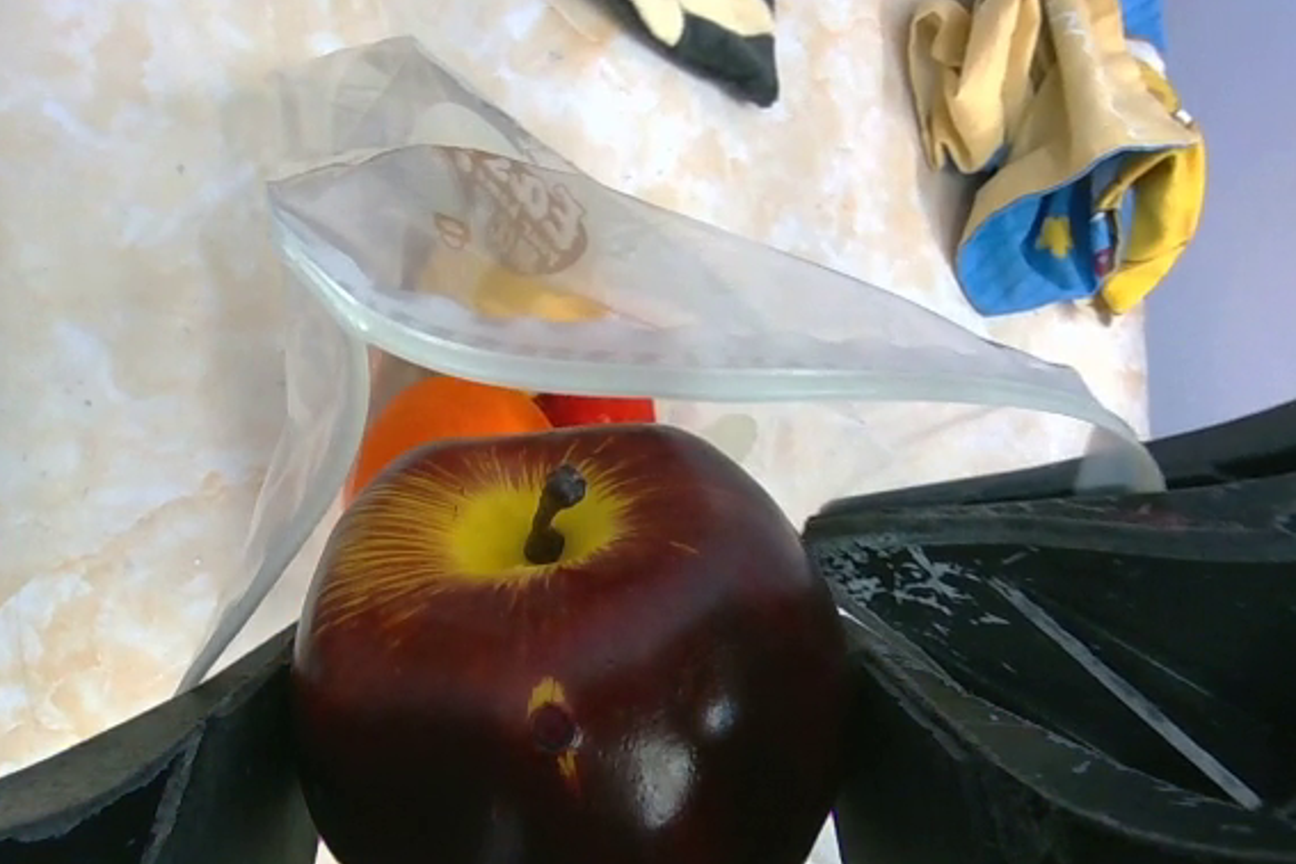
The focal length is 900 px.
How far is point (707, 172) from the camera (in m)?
0.41
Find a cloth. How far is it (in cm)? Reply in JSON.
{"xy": [1045, 94], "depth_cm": 49.4}
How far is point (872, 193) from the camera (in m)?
0.48
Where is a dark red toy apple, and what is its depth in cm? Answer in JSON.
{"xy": [572, 670], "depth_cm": 9.5}
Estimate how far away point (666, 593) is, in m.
0.10
